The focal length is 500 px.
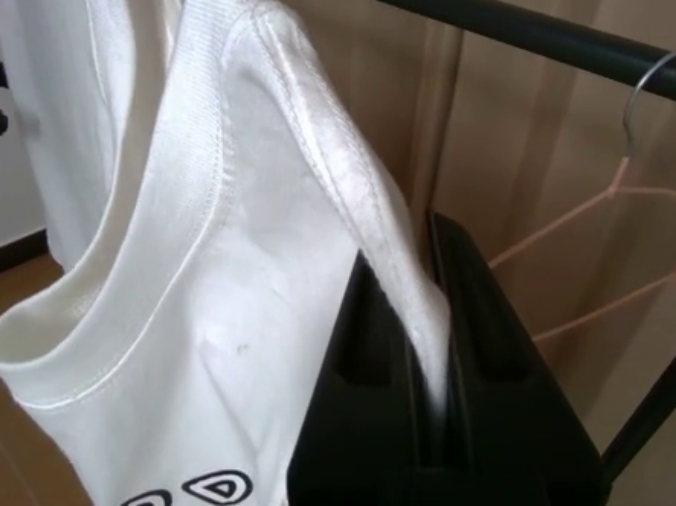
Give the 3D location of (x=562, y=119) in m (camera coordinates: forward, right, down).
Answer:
(0.602, 0.286, -0.170)

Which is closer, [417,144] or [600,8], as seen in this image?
[600,8]

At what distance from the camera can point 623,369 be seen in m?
0.765

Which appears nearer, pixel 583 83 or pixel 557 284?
pixel 583 83

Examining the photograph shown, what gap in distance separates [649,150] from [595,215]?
11.9cm

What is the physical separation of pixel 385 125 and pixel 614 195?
374 millimetres

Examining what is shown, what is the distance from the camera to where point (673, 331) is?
26.11 inches

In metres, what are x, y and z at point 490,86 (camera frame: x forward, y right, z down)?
(0.643, 0.206, -0.224)

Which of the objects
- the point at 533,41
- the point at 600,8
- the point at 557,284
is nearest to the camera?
the point at 533,41

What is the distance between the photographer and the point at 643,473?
34.25 inches

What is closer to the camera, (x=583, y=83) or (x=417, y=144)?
(x=583, y=83)

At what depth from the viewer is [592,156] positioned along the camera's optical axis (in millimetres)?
601

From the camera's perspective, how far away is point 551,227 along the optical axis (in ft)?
2.324

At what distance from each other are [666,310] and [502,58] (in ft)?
1.366

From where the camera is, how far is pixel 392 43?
28.02 inches

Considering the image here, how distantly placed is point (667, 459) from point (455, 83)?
0.741m

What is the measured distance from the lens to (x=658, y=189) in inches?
22.38

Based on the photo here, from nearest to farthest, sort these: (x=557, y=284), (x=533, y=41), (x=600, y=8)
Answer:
(x=533, y=41)
(x=600, y=8)
(x=557, y=284)

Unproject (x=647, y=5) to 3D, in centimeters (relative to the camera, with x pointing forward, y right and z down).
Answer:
(46.8, 31.4, -25.2)

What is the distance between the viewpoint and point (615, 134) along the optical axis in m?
0.568

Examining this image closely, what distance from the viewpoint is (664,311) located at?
2.151 feet

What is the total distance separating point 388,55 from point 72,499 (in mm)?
1184

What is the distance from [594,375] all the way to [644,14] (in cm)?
58.3
